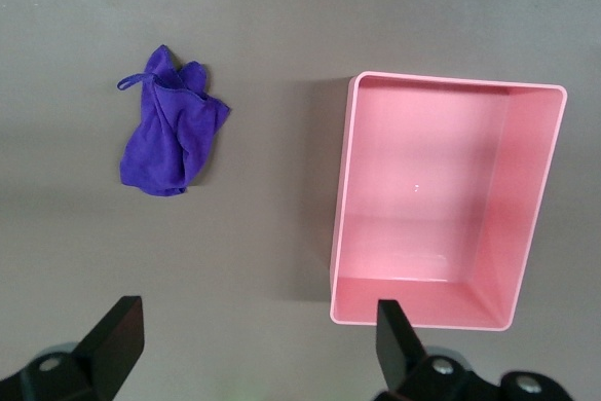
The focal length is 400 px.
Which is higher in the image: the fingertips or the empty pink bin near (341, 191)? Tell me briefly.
In the image, the empty pink bin near (341, 191) appears higher than the fingertips.

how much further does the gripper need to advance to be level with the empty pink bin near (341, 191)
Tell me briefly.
Approximately 14.0 inches.

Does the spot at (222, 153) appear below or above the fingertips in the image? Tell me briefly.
The spot at (222, 153) appears above the fingertips in the image.

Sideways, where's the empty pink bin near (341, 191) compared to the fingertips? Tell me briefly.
3.2 inches to the right, more or less.

